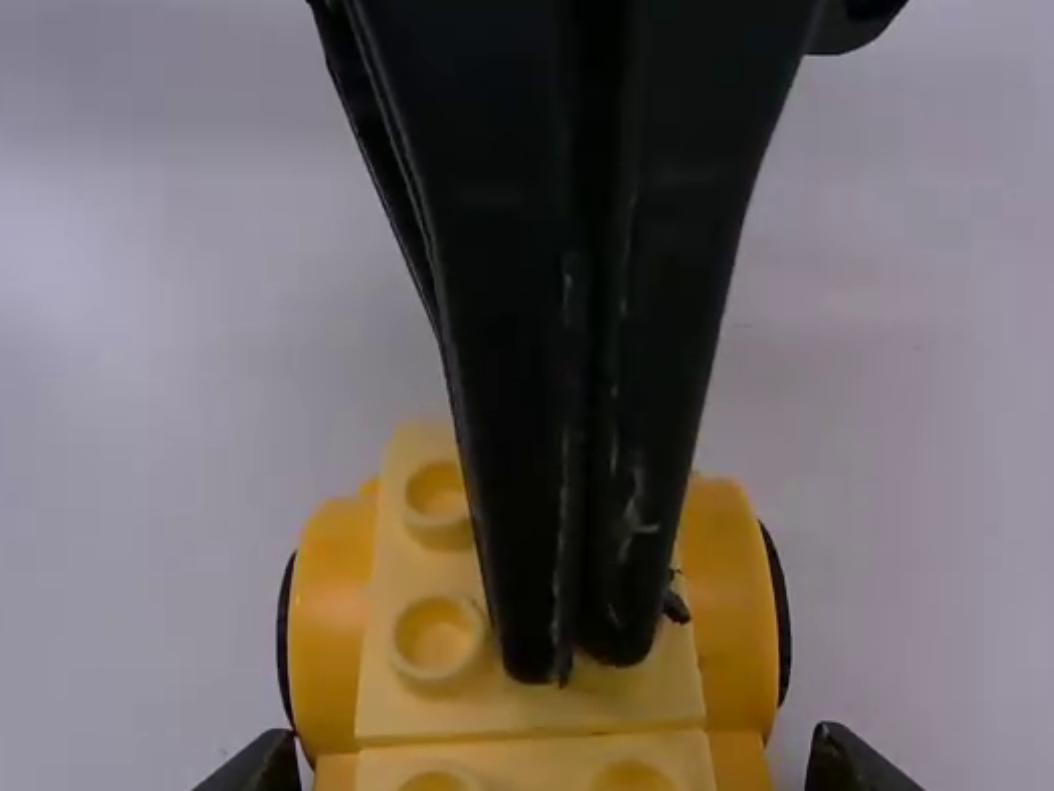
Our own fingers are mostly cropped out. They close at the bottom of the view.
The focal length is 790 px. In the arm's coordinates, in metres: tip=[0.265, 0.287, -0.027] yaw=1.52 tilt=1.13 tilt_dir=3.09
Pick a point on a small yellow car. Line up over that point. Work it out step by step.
Small yellow car: pixel (427, 687)
Where the gripper would land: (559, 773)
Error right in the picture ≈ -0.012 m
Error up in the picture ≈ -0.003 m
Picture right, in the arm's axes = (cos(yaw), sin(yaw)) = (cos(1.52), sin(1.52)) = (0.051, 0.999)
Picture up, in the arm's axes = (-sin(yaw), cos(yaw)) = (-0.999, 0.051)
Move = error right · picture right + error up · picture up = -0.012 · (0.051, 0.999) + (-0.003) · (-0.999, 0.051) = (0.002, -0.012) m
Goal = tip + move = (0.265, 0.287) + (0.002, -0.012) = (0.267, 0.275) m
Distance to move = √(0.002² + (-0.012)²) = 0.012 m
Lined up already (within 0.02 m)? 0.012 < 0.02, so yes
